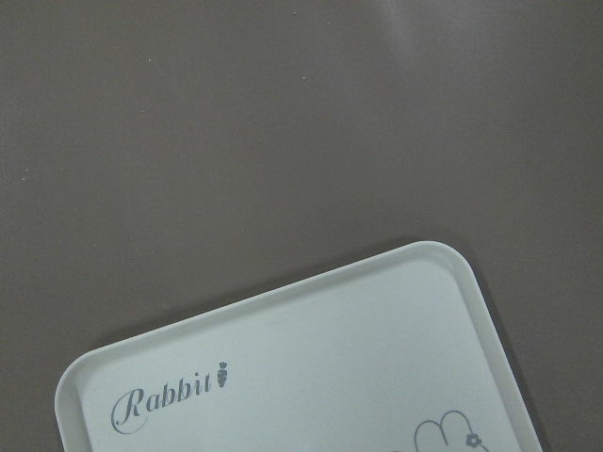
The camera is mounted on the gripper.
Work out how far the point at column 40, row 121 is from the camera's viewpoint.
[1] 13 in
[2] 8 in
[1]
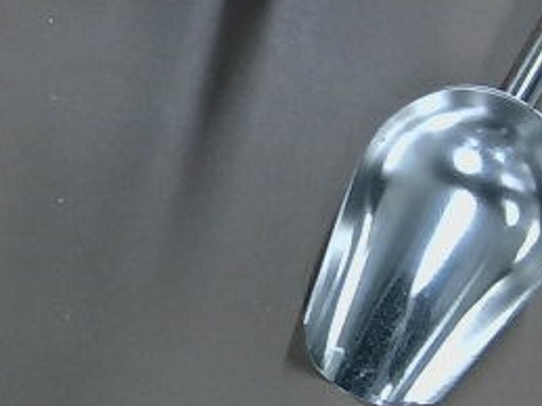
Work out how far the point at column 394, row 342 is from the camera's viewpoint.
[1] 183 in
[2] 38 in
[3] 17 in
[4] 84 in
[3]
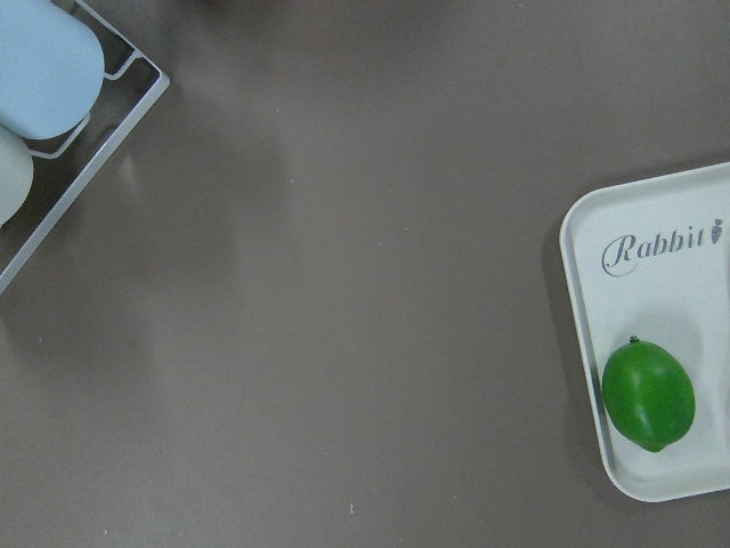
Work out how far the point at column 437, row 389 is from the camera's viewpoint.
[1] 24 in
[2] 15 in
[2]
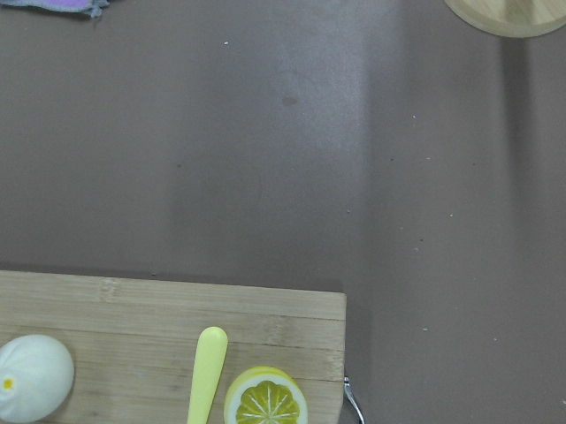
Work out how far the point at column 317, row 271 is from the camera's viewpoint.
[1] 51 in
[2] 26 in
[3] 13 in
[3]
